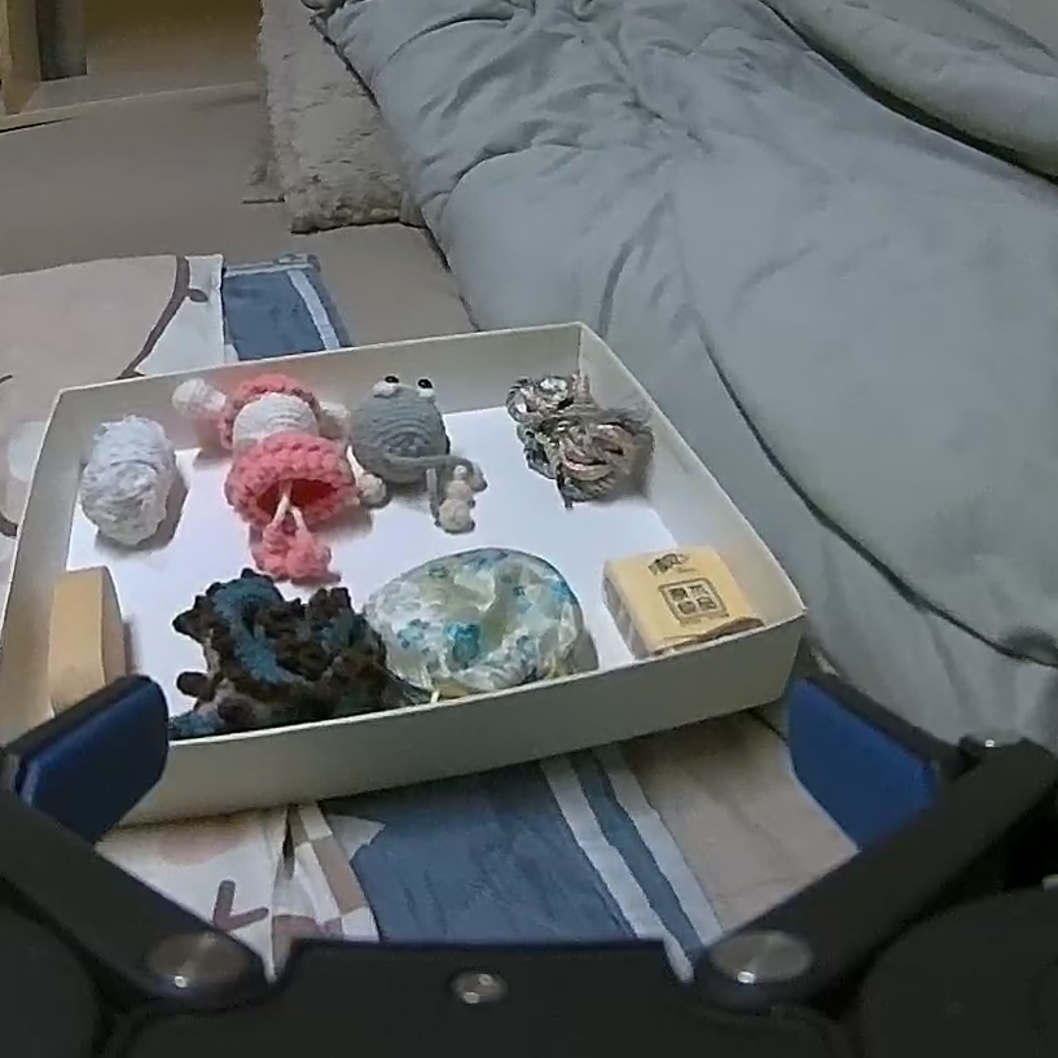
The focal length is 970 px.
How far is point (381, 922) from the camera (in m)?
0.298
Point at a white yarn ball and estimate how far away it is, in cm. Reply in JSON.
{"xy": [131, 465], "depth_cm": 46.3}
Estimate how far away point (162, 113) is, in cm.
116.6
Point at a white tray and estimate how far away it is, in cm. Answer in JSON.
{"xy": [369, 753], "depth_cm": 33.1}
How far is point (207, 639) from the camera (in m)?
0.341
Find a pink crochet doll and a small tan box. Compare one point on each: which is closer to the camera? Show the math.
Pink crochet doll: at (289, 477), depth ≈ 46.2 cm
Small tan box: at (671, 600), depth ≈ 40.2 cm
Comparison: 40.2 < 46.2
Answer: small tan box
